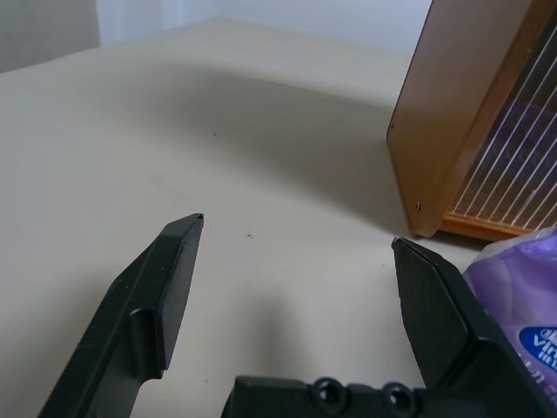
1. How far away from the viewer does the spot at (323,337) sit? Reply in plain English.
Its depth is about 140 mm.
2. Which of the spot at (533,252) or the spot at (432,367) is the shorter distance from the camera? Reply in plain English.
Should be the spot at (432,367).
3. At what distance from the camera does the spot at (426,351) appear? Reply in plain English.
Depth: 84 mm.
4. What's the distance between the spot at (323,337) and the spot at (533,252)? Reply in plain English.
Around 90 mm.
